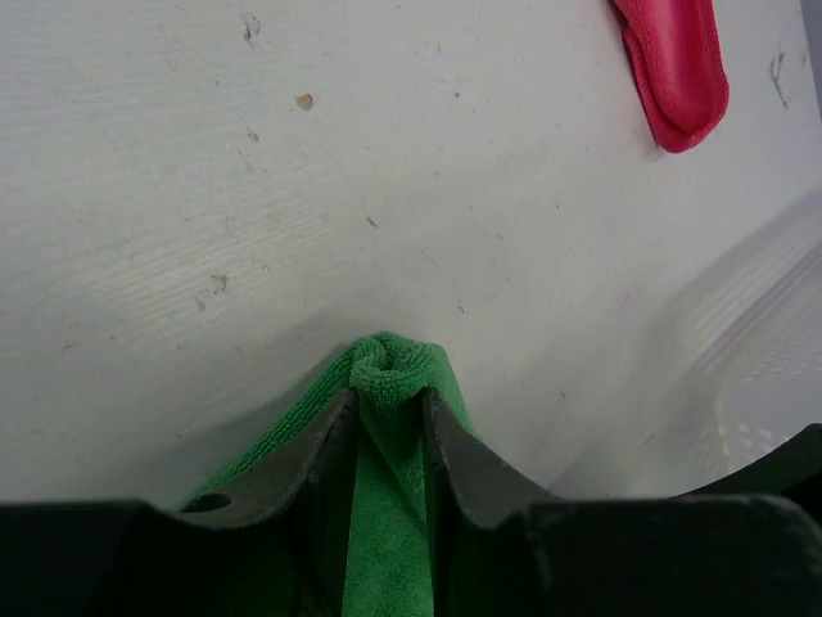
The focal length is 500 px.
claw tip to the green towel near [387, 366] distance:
0.02 m
